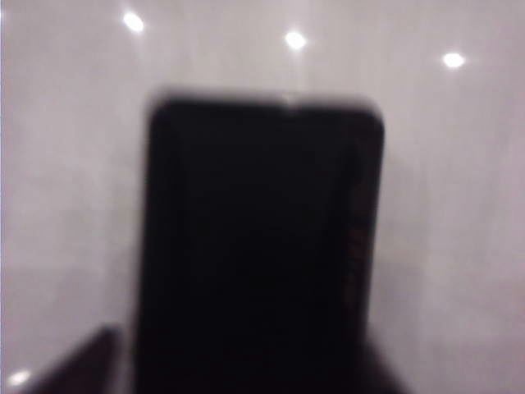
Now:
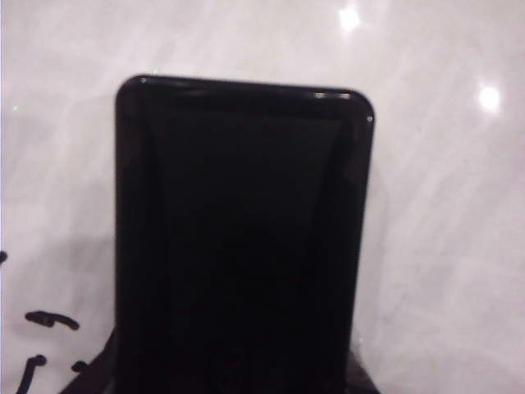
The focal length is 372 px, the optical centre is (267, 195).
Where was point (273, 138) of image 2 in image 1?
moved
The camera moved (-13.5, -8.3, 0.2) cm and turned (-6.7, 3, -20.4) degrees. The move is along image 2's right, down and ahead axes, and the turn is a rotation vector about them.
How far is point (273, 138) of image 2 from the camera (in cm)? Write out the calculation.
In image 1: it moved, so can't triangulate
Estimated depth ≈ 8.4 cm
